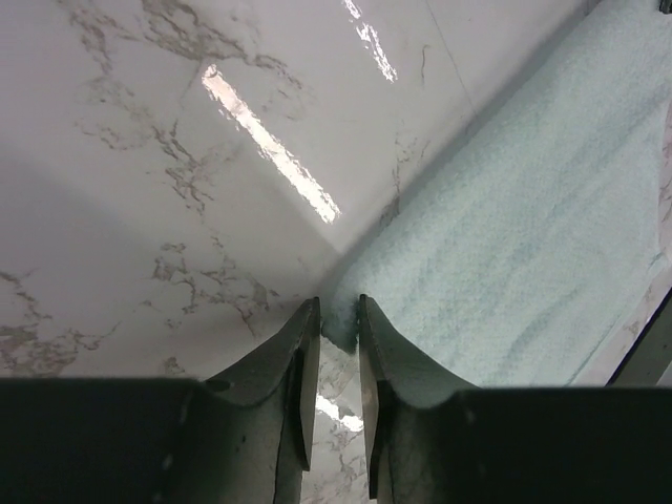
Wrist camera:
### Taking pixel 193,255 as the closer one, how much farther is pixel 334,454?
It's 2.6 inches farther away.

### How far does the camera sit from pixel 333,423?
The depth is 7.1 inches.

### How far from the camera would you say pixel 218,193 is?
Somewhere near 4.7 inches.

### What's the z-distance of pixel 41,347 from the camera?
Close to 4.2 inches.

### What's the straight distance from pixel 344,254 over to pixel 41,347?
3.8 inches or so.

